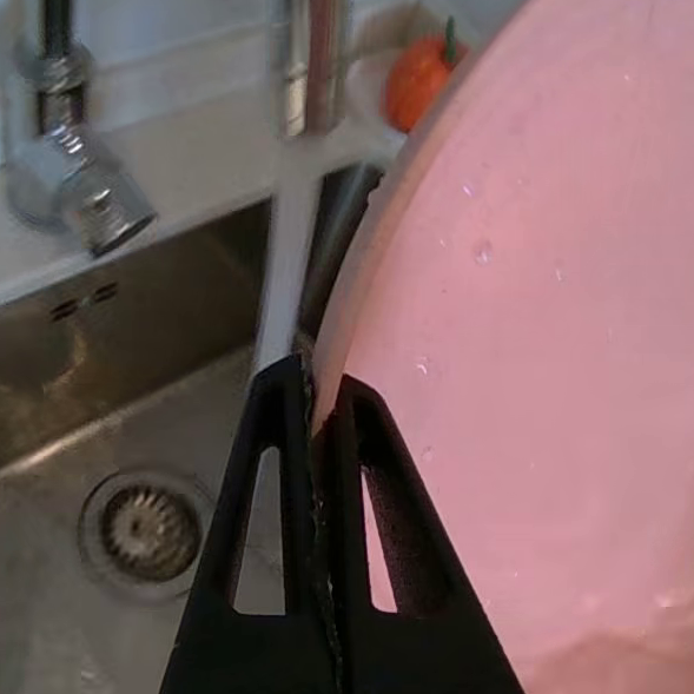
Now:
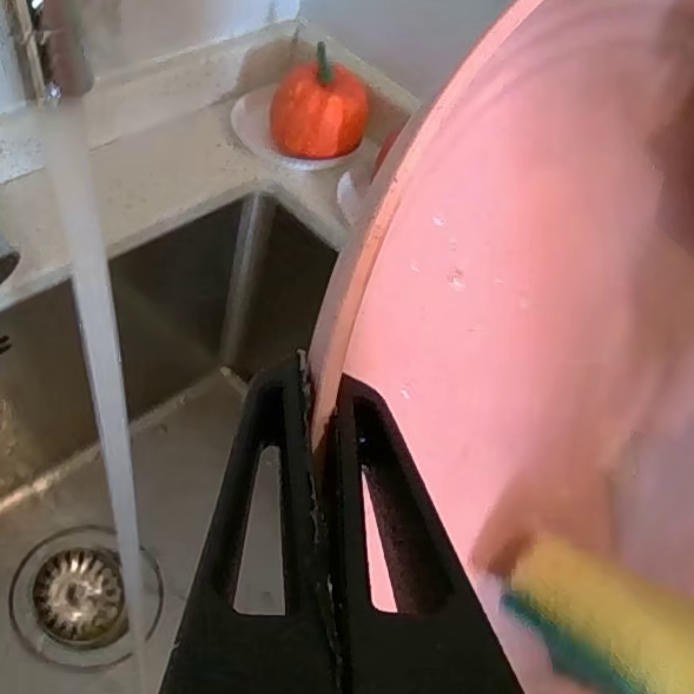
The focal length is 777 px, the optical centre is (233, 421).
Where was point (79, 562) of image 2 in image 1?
[145, 497]
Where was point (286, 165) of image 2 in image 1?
[392, 138]
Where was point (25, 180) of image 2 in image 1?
[143, 127]
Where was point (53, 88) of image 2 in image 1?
[303, 115]
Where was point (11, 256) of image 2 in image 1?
[150, 216]
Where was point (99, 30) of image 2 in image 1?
out of view
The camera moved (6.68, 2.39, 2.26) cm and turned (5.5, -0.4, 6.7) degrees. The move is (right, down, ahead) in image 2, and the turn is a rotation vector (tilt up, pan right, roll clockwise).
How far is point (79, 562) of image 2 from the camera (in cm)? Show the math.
Match in image 1: (145, 497)
Lens distortion: small
With the camera's turn undone = (145, 497) rotated by (-5.5, 0.4, -6.7) degrees = (163, 583)
Disparity in x = 163 − 79 = 84 px
Pixels from centre = 163 − 233 = -70 px
Depth = (focal length × move right − pixels from centre × move ahead) ÷ disparity = (777 × 6.68 − (-70) × 2.26) ÷ 84 = (5190.36 − (-158.2)) ÷ 84 = 5348.56 ÷ 84 = 63.7 cm
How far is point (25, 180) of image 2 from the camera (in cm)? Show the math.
Match in image 1: (143, 127)
Lens distortion: small
With the camera's turn undone = (143, 127) rotated by (-5.5, 0.4, -6.7) degrees = (123, 221)
Disparity in x = 123 − 25 = 98 px
Pixels from centre = 123 − 233 = -110 px
Depth = (focal length × move right − pixels from centre × move ahead) ÷ disparity = (777 × 6.68 − (-110) × 2.26) ÷ 98 = (5190.36 − (-248.6)) ÷ 98 = 5438.96 ÷ 98 = 55.5 cm
